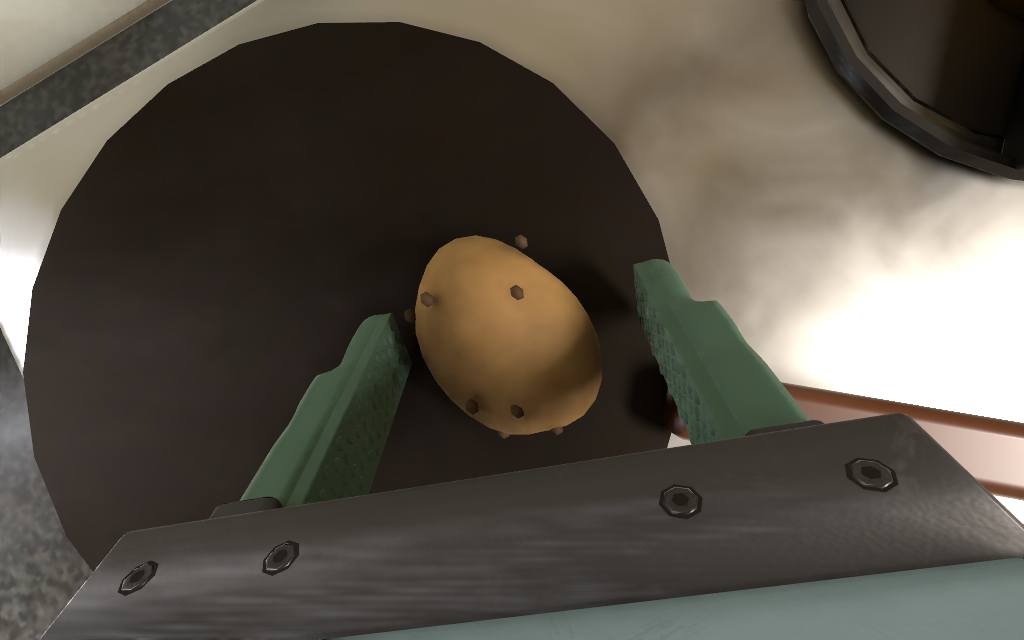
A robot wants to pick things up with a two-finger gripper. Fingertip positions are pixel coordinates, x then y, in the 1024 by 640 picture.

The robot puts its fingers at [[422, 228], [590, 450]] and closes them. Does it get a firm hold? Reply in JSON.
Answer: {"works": true}

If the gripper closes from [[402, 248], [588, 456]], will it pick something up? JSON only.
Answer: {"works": true}

